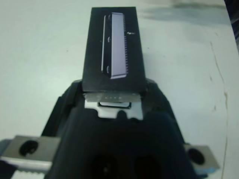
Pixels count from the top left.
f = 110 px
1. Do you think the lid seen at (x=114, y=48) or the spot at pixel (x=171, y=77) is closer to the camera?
The lid seen at (x=114, y=48)
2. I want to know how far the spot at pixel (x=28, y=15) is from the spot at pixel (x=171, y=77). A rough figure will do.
About 12 inches
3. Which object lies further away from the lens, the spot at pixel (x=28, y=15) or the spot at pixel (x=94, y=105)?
The spot at pixel (x=28, y=15)
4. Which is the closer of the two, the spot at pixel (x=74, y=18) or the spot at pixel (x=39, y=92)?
The spot at pixel (x=39, y=92)
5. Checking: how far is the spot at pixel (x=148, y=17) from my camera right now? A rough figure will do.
About 9 inches
